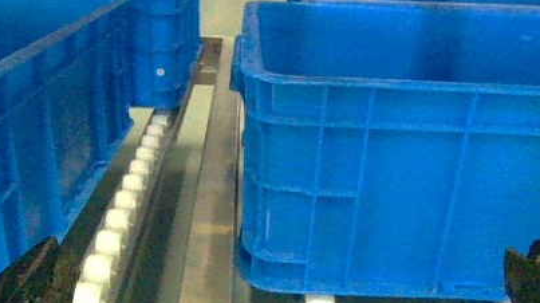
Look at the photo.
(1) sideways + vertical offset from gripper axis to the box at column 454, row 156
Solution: right 12.0 cm, down 11.2 cm
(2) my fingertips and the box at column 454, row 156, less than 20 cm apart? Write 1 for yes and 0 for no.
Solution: 0
